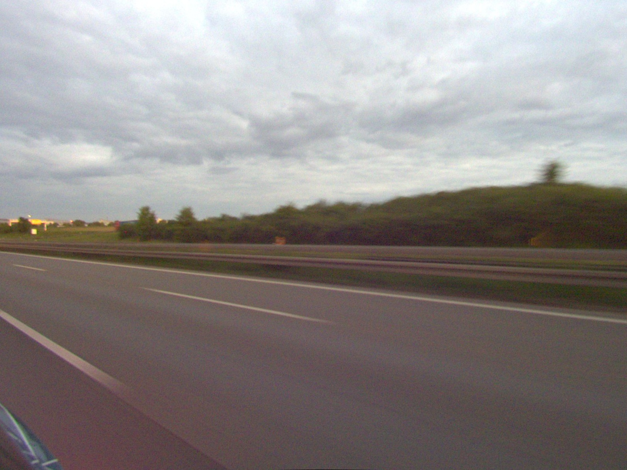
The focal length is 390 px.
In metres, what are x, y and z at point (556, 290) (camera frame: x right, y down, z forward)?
(5.65, 1.26, 8.91)

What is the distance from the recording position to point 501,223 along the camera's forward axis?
36604mm

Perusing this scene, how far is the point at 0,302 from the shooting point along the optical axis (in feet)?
31.5

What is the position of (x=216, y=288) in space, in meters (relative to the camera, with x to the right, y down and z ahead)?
(-2.89, 1.56, 11.86)

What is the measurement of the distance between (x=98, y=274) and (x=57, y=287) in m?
4.57

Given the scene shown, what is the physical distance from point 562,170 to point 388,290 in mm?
39026

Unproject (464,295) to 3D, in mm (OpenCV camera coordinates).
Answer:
(3760, 1469, 9612)

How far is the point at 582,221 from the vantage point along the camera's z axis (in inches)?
1290

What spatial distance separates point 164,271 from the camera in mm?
18468

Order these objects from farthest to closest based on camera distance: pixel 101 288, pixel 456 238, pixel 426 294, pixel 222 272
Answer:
pixel 456 238, pixel 222 272, pixel 101 288, pixel 426 294

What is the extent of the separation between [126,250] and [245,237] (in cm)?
3411

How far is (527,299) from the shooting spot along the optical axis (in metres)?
8.62

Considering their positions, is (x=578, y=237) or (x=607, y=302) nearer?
(x=607, y=302)

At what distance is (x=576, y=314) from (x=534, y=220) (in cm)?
3210

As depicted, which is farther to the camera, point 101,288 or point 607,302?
point 101,288

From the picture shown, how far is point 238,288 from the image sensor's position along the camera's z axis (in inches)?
458

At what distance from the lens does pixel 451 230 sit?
39917mm

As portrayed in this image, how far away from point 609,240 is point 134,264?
3732 cm

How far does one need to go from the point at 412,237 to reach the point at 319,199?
1984 centimetres

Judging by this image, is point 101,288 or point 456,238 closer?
point 101,288

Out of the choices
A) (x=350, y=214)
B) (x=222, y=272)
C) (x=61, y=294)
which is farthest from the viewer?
(x=350, y=214)

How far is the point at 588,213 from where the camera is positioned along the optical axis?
31.6 metres

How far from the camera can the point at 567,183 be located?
40993 mm
